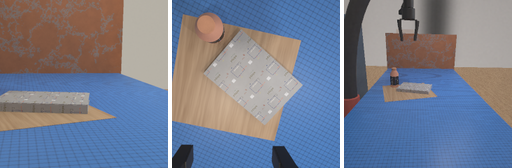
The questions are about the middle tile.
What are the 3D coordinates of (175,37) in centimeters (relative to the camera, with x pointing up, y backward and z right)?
(11.2, -40.3, -19.1)

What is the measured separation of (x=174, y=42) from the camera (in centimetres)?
40.4

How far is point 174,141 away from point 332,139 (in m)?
0.418

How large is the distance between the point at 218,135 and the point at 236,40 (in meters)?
0.247

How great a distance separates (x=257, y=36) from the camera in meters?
0.427

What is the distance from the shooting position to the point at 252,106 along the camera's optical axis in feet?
1.437

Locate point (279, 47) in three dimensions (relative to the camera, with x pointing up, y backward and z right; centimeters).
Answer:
(9.0, -43.9, 5.5)

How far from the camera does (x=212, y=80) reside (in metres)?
0.414

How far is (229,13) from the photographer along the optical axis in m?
0.410

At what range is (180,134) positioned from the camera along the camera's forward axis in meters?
0.448

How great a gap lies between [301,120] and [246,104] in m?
0.154

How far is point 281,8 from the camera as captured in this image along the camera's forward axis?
0.423 metres

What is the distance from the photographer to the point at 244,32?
0.403m

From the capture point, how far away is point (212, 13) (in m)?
0.323

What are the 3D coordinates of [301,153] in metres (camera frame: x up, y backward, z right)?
(-0.185, -0.500, 0.121)
